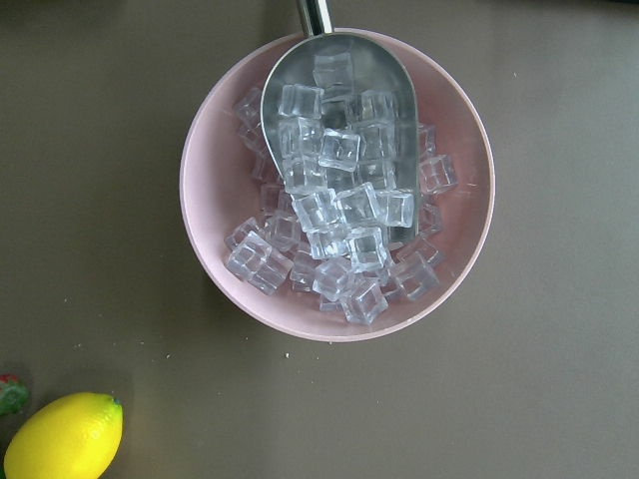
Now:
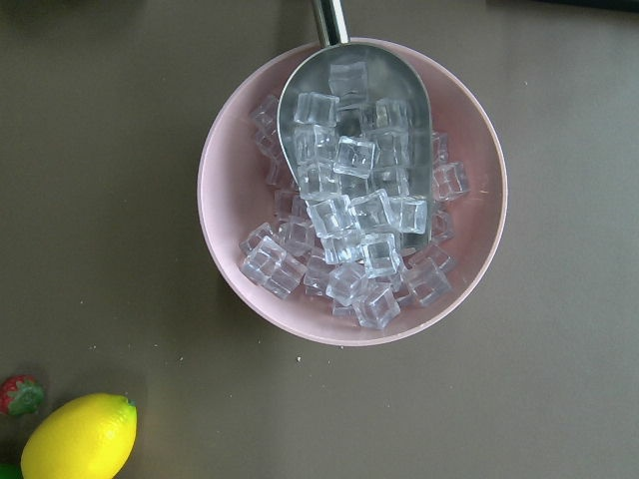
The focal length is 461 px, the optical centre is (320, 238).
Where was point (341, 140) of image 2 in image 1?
[326, 132]
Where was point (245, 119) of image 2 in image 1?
[228, 112]
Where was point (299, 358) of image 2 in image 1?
[287, 355]
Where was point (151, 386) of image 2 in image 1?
[137, 385]
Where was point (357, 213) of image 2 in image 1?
[343, 206]
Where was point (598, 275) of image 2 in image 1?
[587, 268]
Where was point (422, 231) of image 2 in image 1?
[409, 224]
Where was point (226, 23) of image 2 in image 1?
[209, 14]
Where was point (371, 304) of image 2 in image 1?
[358, 299]
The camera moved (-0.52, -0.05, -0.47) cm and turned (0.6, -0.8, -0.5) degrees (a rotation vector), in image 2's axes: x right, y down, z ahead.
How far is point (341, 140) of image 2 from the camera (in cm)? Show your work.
Match in image 1: (326, 132)
Lens distortion: small
Without the rotation = (326, 132) rotated by (-0.6, 0.8, 0.5) degrees = (333, 137)
Disparity in x = 333 - 341 = -8 px, too small to triangulate
Depth by eye ≈ 30.5 cm
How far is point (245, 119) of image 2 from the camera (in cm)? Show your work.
Match in image 1: (228, 112)
Lens distortion: small
Without the rotation = (228, 112) rotated by (-0.6, 0.8, 0.5) degrees = (236, 117)
Disparity in x = 236 - 245 = -9 px, too small to triangulate
Depth by eye ≈ 32.5 cm
